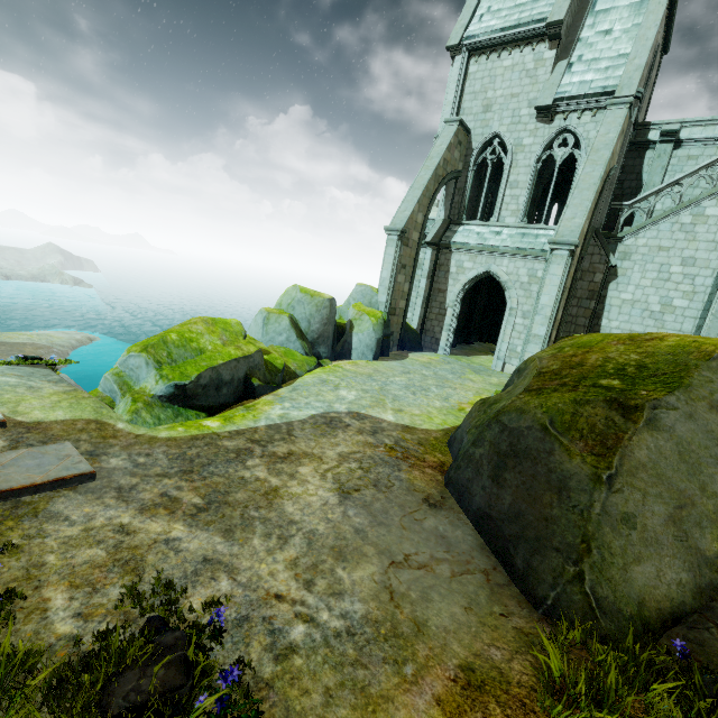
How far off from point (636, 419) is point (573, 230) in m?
9.94

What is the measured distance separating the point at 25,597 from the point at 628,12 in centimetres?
2624

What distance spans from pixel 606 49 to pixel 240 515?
902 inches

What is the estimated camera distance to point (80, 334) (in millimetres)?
37188

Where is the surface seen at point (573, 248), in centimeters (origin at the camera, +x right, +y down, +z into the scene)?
(734, -378, 1227)

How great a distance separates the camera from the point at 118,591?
11.3ft

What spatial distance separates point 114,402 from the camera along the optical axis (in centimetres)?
772

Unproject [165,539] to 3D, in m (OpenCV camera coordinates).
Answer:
(-2.27, 2.12, 4.22)

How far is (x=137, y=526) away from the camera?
14.1 ft

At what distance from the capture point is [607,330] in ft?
54.5

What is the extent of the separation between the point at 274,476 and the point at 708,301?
17.7 meters

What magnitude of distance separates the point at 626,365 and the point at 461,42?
2028cm

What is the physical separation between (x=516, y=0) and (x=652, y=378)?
21.5 m

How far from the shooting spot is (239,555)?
165 inches

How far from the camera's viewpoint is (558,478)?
4.88m

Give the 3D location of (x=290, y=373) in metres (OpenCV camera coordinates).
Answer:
(-2.29, 0.47, 11.91)

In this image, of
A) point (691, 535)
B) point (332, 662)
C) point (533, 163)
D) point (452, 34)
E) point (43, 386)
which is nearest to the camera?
point (332, 662)

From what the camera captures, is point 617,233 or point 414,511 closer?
point 414,511

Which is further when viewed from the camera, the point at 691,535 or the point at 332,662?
the point at 691,535

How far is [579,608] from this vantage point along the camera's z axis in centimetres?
391

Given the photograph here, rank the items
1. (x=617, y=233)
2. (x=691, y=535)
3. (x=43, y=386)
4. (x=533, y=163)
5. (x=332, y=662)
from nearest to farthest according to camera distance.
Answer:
(x=332, y=662) → (x=691, y=535) → (x=43, y=386) → (x=617, y=233) → (x=533, y=163)

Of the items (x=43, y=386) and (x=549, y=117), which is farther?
(x=549, y=117)

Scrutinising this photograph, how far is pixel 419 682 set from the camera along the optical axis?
123 inches
